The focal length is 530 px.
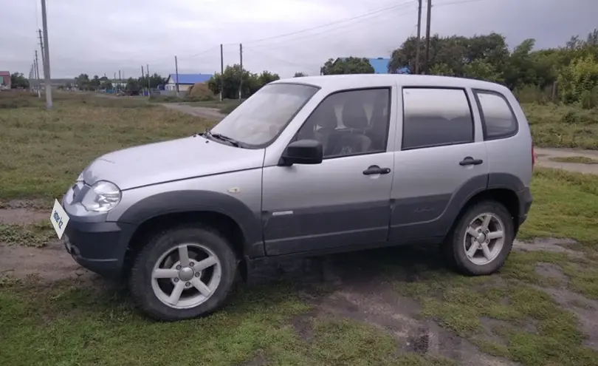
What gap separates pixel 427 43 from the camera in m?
27.4

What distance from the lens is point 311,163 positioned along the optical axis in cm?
380

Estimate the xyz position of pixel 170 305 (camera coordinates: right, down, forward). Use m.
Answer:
(-0.91, 0.86, 3.72)

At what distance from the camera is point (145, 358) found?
3.24 meters

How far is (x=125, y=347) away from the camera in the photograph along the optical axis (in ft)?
11.0

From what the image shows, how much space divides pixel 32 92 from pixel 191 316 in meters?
78.4

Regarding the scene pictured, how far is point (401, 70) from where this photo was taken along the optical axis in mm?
45906

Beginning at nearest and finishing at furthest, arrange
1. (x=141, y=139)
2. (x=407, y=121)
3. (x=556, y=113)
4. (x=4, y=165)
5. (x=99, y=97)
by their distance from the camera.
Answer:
(x=407, y=121) → (x=4, y=165) → (x=141, y=139) → (x=556, y=113) → (x=99, y=97)

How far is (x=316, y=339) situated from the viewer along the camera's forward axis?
3.57 m

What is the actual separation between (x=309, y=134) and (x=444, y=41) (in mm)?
51740

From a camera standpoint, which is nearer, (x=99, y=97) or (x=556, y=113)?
(x=556, y=113)

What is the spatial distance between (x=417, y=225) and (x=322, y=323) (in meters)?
1.26

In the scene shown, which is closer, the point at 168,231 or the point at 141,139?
the point at 168,231

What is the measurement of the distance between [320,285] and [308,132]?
136 cm

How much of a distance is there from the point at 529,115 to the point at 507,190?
19.6 m

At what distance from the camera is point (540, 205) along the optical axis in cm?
784

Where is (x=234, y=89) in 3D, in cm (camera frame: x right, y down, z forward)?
(-785, -1139, 6412)

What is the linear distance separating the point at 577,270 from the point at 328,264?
95.0 inches

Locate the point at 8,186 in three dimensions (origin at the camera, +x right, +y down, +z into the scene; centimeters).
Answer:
(-416, 5, 755)

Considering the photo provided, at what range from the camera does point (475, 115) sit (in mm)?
4715

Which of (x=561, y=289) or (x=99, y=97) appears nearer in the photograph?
(x=561, y=289)

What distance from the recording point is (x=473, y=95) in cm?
478

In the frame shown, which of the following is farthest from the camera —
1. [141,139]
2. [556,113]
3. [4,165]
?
[556,113]
